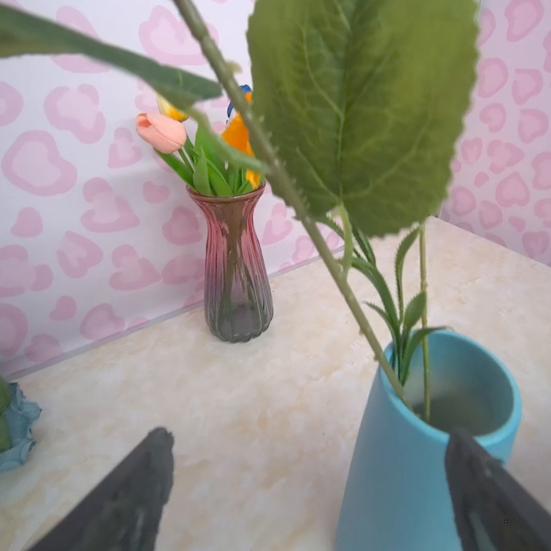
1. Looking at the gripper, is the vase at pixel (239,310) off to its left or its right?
left
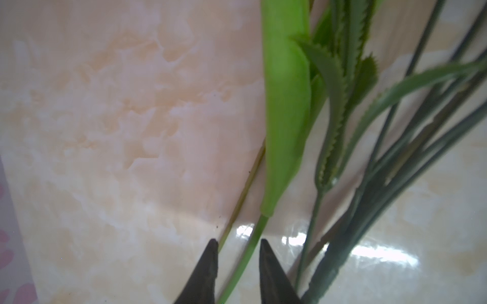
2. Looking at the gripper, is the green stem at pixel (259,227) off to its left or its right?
right
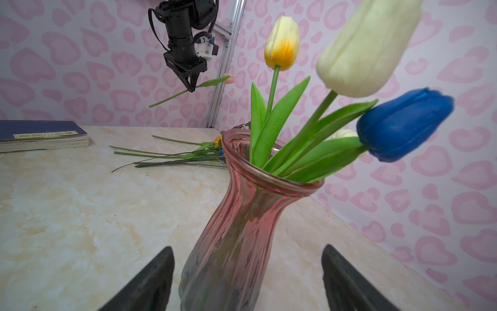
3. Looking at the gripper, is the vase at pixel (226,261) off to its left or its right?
left
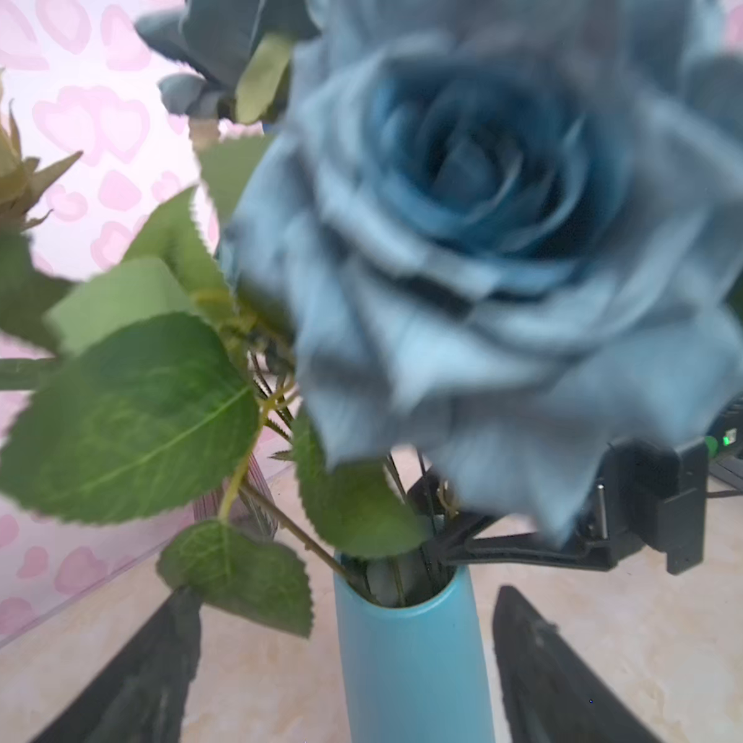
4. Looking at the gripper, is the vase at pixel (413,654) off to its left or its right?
right
